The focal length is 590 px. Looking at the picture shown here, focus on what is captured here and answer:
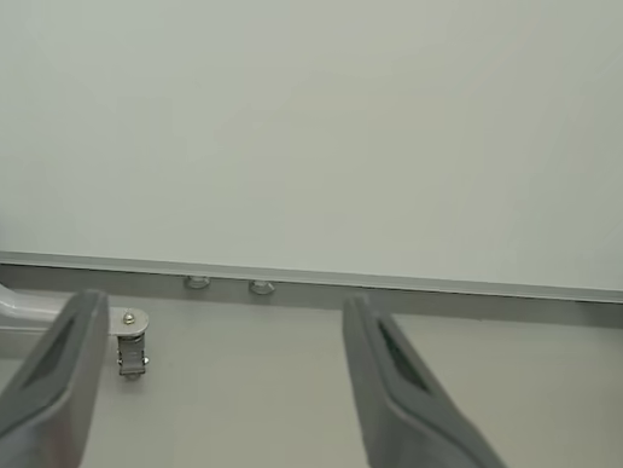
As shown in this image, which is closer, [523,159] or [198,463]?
[198,463]

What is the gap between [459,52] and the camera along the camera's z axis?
2.167 ft

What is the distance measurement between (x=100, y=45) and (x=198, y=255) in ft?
0.94

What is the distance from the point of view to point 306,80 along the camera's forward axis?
0.66 meters

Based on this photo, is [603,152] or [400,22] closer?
[400,22]

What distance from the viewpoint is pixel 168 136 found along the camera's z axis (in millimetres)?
674

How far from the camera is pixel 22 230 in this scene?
2.368 feet

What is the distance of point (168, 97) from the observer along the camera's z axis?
0.65m

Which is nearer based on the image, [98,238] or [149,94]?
[149,94]

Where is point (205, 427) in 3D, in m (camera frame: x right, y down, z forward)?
(-0.118, 0.221, 0.652)

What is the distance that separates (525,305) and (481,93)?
38.3 centimetres

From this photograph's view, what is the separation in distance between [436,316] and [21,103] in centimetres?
62.6

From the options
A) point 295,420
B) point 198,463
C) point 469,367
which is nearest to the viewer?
point 198,463

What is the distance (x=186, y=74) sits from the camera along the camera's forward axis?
25.16 inches

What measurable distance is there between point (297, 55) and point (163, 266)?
0.32 meters

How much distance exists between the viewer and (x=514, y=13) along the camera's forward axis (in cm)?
64.5

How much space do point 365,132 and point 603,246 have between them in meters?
0.35

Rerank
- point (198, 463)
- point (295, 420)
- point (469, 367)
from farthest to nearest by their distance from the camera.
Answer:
point (469, 367) → point (295, 420) → point (198, 463)

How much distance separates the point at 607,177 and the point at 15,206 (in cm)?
71.9

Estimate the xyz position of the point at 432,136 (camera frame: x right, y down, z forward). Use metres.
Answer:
(0.135, -0.110, 0.709)

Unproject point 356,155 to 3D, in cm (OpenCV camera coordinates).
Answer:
(5.1, -9.1, 71.2)

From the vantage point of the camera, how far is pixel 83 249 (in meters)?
0.75

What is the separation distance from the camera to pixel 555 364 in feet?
2.73
